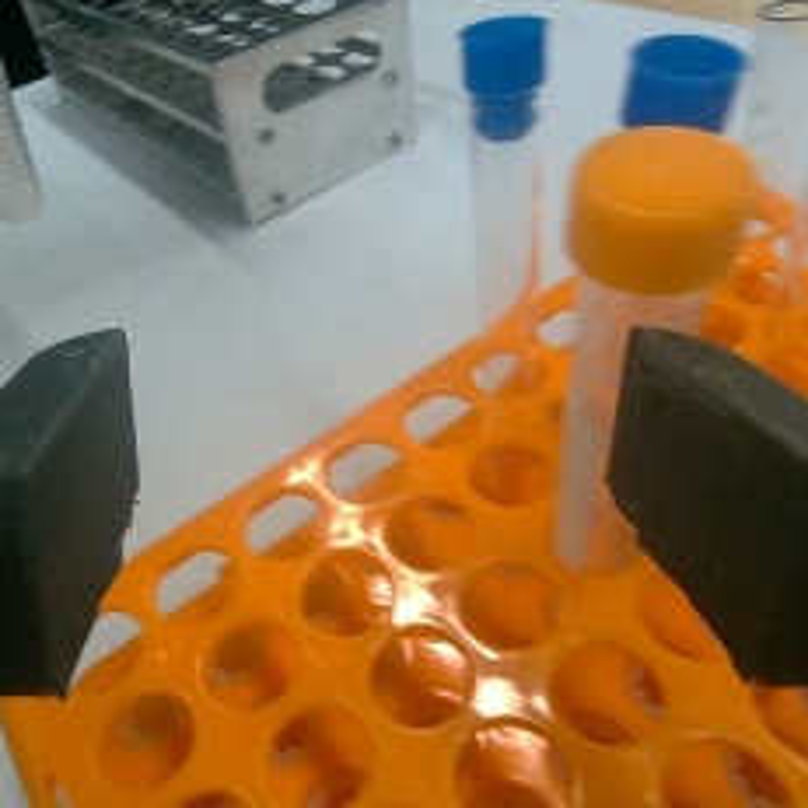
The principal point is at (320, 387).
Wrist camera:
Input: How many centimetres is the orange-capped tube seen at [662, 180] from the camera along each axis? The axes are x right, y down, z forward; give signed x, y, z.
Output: (3.9, -2.4, 8.7)
